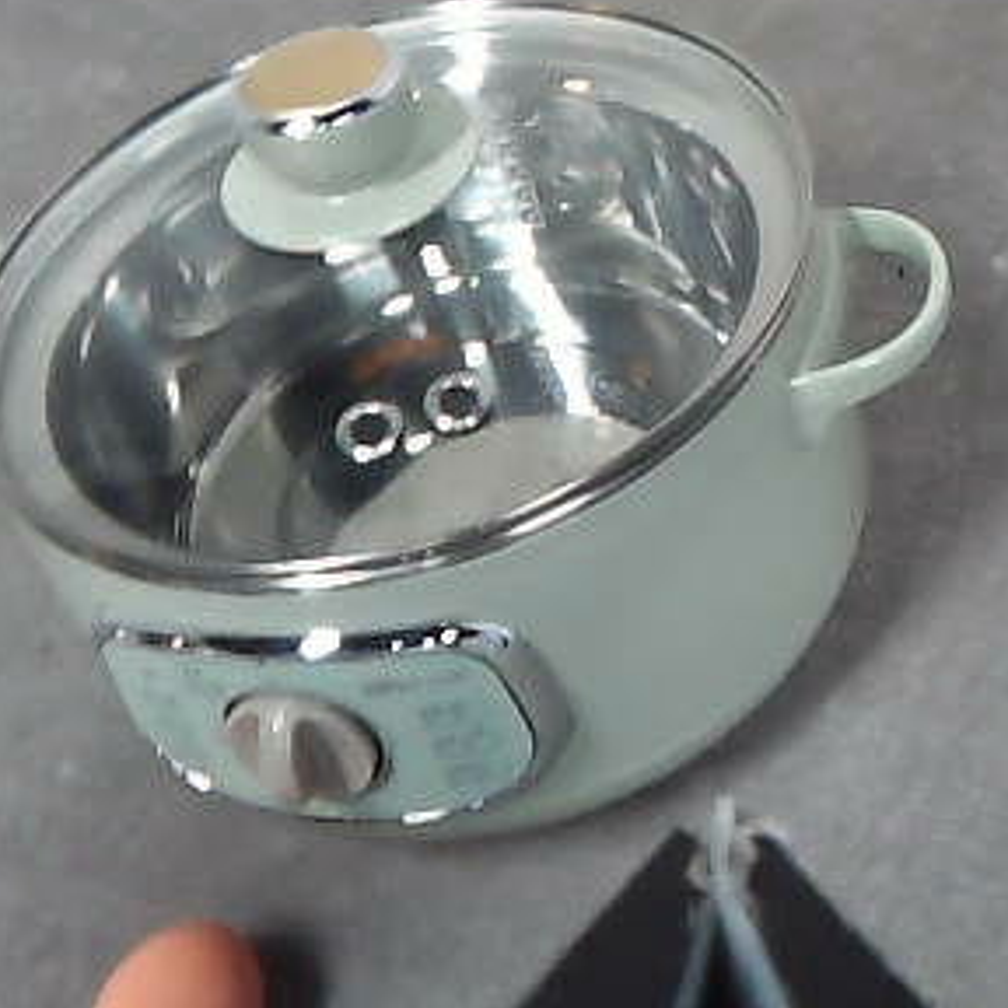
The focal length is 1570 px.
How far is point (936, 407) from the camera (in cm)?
55.4
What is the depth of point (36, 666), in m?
0.541
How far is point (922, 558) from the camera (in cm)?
51.1
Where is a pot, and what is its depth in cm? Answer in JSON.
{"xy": [414, 397], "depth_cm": 53.3}
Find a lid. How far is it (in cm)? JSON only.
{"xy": [421, 274], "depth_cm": 50.3}
